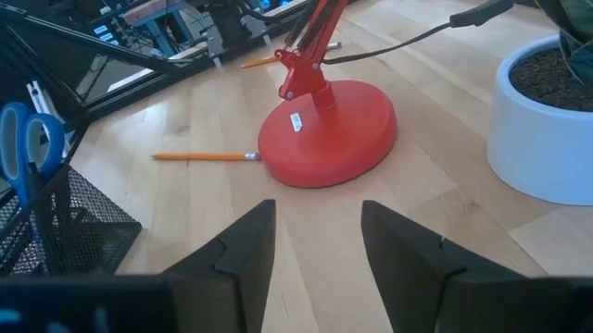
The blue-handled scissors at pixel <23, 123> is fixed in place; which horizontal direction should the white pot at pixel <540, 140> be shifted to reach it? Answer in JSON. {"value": "left"}
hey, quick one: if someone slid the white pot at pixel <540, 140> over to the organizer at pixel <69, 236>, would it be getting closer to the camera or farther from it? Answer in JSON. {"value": "farther"}
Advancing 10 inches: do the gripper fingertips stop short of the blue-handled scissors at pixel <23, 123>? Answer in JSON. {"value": false}
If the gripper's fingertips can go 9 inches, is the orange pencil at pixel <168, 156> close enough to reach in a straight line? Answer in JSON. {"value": false}
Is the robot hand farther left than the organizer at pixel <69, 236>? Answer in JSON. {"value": false}
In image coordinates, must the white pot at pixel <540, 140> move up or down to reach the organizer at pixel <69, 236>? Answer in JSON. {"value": "down"}
